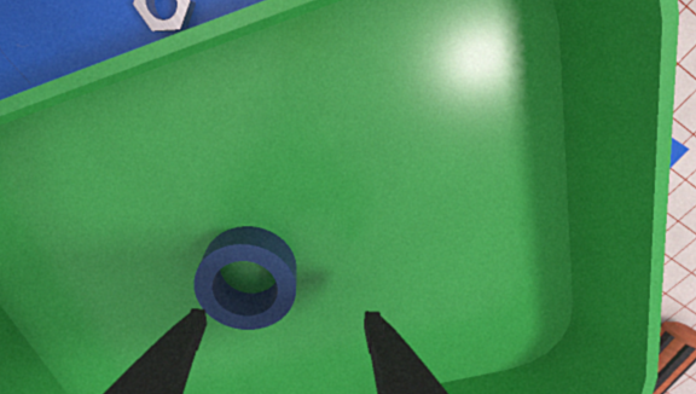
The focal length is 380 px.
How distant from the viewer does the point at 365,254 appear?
0.200 meters

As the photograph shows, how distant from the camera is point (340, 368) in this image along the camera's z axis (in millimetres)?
228

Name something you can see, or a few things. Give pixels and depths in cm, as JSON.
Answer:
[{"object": "screwdriver", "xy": [672, 361], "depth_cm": 23.0}, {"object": "bin", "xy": [332, 139], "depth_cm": 17.6}]

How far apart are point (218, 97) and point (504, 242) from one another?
0.511ft

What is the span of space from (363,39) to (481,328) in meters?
0.167

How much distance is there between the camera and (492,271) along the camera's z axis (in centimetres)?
21.2

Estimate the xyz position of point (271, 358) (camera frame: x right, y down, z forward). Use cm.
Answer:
(-4.7, 9.6, 22.0)

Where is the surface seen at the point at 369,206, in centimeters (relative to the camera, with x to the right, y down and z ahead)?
(0.9, 0.5, 19.0)

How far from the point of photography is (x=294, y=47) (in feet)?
0.522

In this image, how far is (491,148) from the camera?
7.34 inches

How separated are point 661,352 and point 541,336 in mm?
59

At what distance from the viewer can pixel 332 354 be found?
224mm

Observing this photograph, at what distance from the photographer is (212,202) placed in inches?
7.08

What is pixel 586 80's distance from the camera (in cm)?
16.4

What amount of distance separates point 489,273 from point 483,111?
0.085 metres
